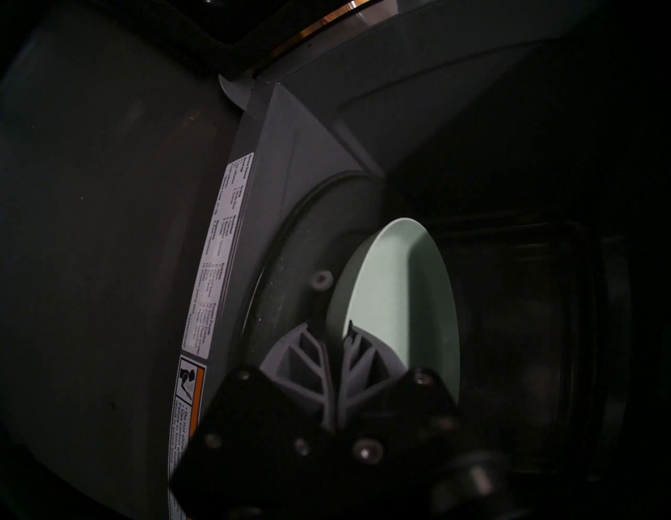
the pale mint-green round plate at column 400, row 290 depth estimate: 20.4cm
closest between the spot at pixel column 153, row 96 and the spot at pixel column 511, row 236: the spot at pixel column 153, row 96
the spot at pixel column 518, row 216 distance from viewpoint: 30.6cm
